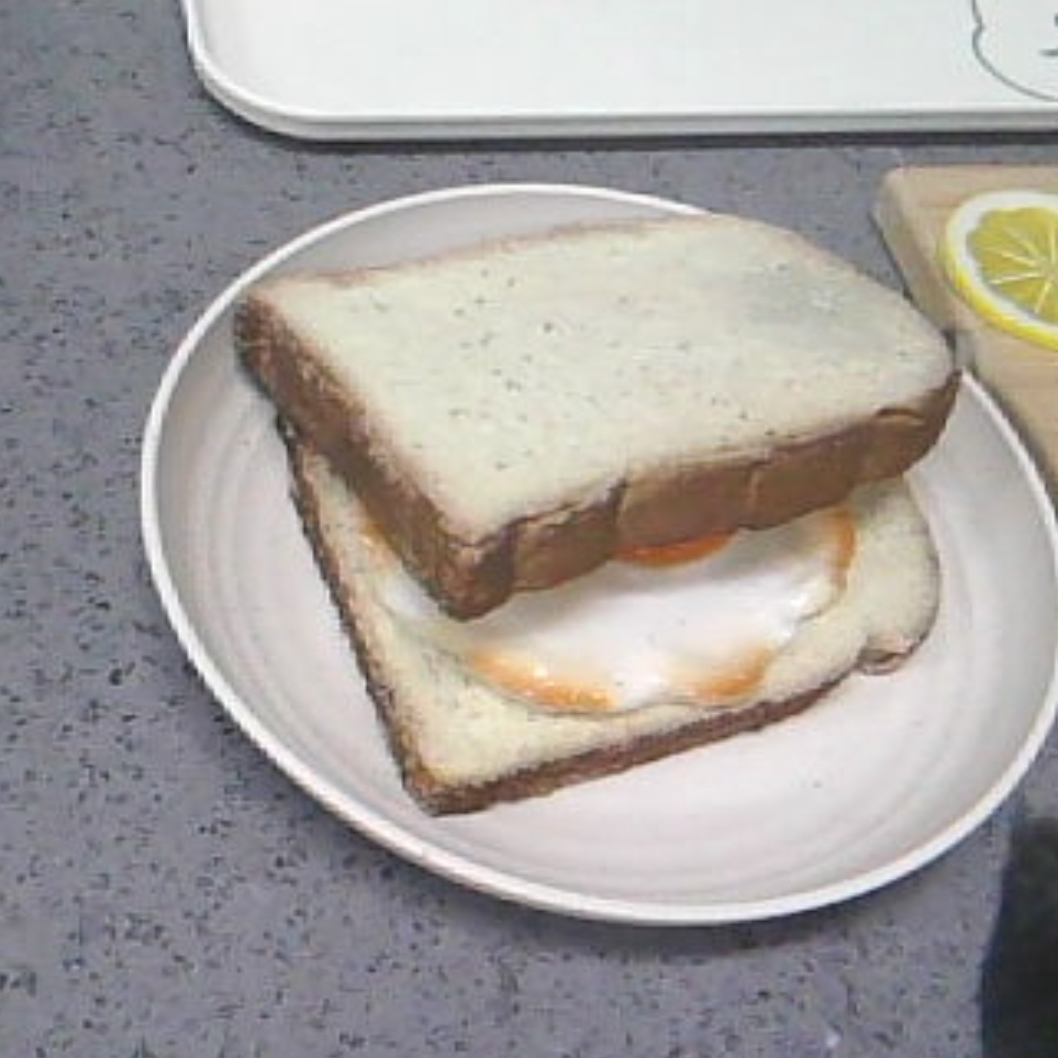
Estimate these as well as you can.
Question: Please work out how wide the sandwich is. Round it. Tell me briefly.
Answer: Something like 0.14 m.

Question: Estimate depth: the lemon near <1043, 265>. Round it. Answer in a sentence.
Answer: The camera is 0.43 m from the lemon near <1043, 265>.

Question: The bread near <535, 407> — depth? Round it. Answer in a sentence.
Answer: It's 0.33 m away.

